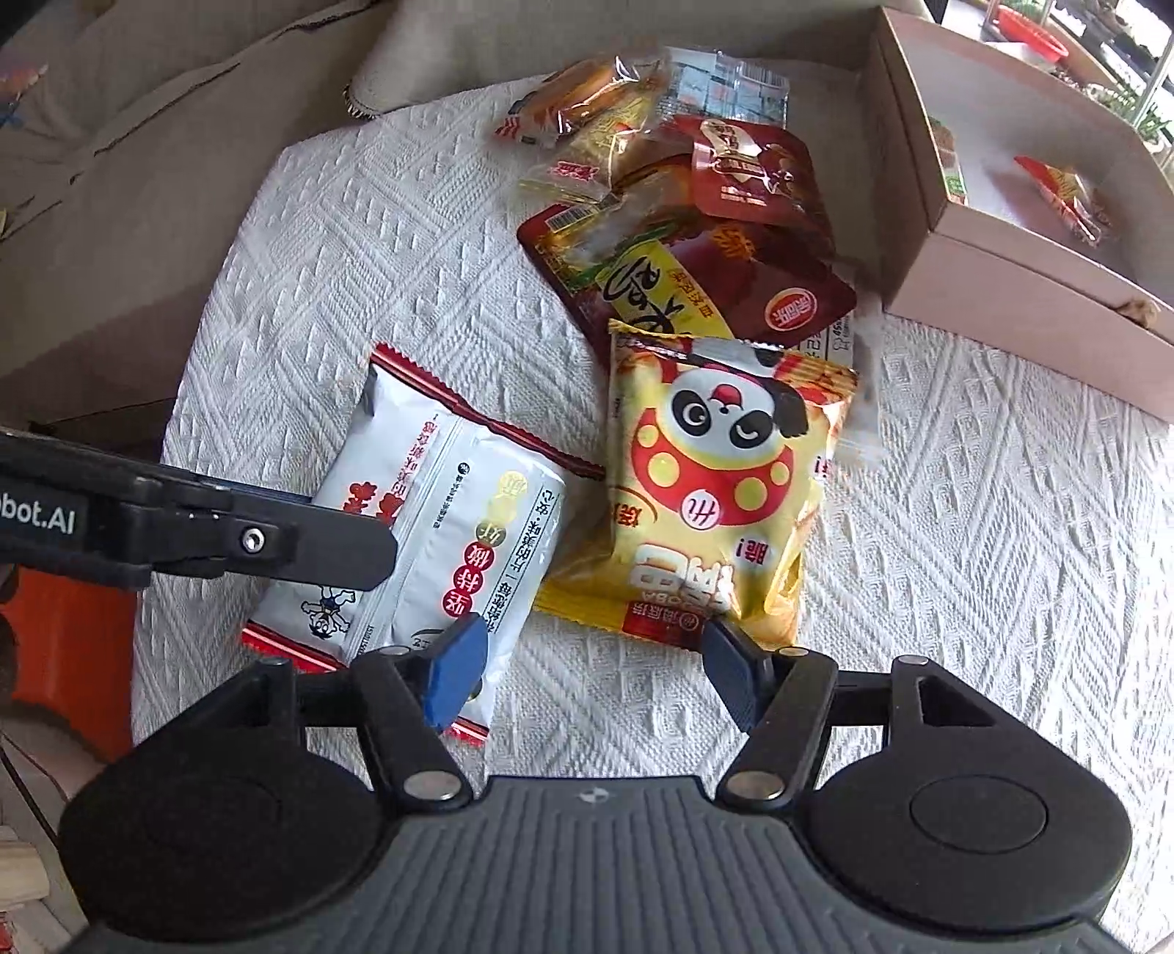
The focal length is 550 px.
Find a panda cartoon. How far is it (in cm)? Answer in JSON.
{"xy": [711, 452], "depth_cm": 15.9}
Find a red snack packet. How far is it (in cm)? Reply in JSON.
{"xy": [752, 170], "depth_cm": 19.7}
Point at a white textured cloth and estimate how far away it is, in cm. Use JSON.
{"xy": [1009, 541], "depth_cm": 16.9}
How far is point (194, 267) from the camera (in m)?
0.404
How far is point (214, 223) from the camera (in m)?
0.407
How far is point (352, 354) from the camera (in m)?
0.224
